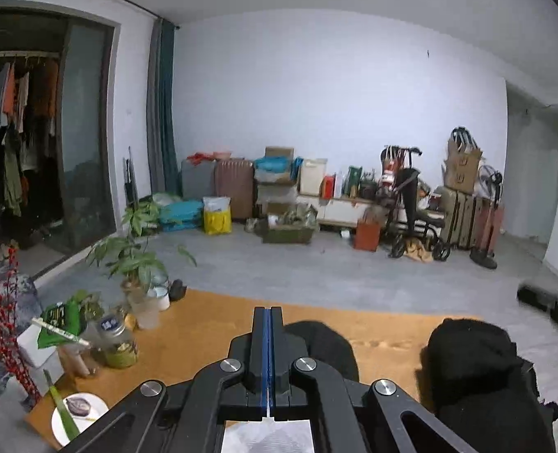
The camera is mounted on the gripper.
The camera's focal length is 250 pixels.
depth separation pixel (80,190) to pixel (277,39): 0.42 meters
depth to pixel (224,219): 2.46 meters
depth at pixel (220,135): 2.68 meters
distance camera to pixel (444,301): 1.48 meters
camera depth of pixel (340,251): 2.22 meters
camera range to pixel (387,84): 2.17 meters
